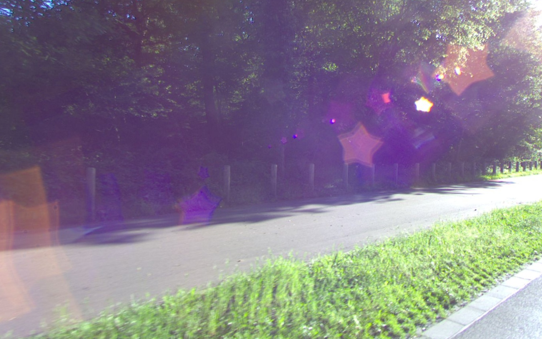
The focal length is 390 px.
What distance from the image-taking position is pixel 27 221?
6488mm

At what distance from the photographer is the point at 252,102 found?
15957 millimetres

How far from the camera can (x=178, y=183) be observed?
981 centimetres

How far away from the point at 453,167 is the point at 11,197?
66.2 ft

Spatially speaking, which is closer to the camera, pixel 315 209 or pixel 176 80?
pixel 315 209

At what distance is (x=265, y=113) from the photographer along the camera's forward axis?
40.7 feet

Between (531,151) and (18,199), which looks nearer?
(18,199)

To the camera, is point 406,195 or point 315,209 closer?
point 315,209

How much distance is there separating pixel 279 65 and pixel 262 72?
25.7 inches

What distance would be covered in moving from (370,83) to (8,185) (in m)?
11.2

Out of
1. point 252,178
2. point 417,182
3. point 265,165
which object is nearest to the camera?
point 252,178

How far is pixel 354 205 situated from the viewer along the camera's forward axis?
1001 cm

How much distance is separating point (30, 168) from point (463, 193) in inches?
505

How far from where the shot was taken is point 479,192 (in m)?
14.1

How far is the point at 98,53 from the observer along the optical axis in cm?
1087

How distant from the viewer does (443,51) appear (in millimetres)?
16195

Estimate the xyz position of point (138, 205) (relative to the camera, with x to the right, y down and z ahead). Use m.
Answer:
(-2.72, 0.71, 8.03)

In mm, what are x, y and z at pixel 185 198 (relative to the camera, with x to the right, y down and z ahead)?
(-1963, 641, 8960)

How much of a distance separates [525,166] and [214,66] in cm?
2400

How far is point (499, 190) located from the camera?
1516 cm

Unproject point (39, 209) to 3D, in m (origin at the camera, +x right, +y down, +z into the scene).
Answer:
(-4.10, 0.68, 6.83)

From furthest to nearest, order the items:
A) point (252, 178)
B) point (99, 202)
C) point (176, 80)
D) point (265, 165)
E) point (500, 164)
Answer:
point (500, 164) → point (176, 80) → point (265, 165) → point (252, 178) → point (99, 202)

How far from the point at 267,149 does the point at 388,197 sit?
3856 mm
